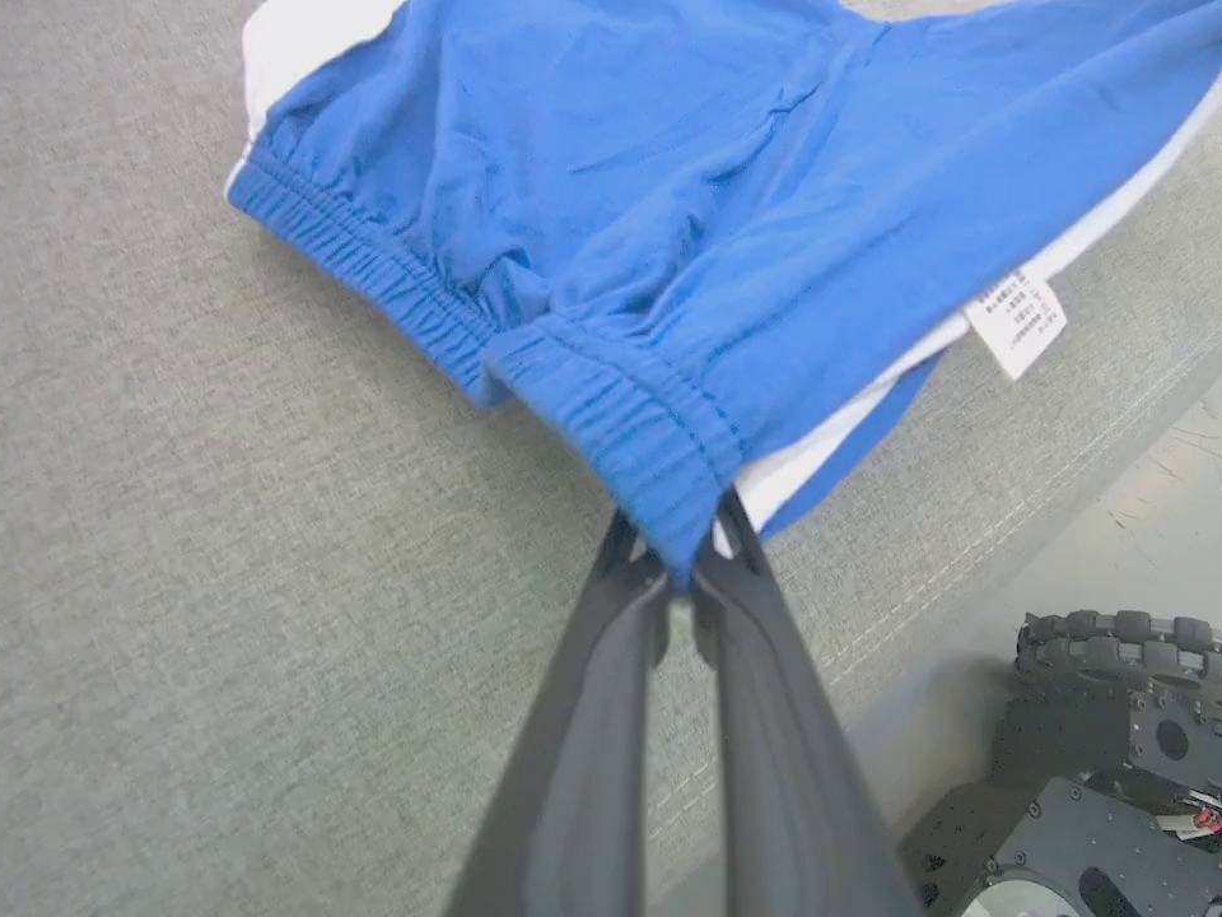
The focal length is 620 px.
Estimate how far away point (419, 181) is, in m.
0.181
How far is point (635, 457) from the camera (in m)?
0.089
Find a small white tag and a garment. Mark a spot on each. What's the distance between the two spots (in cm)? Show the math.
Small white tag: pixel (1017, 316), depth ≈ 13.2 cm
Garment: pixel (661, 240), depth ≈ 16.7 cm
Offset across the image ≈ 8.1 cm
Depth offset = 16.7 - 13.2 = 3.5 cm
Distance = sqrt(offset across the image^2 + depth offset^2) = sqrt(8.1^2 + 3.5^2) = 8.8 cm
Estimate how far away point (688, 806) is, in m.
0.173
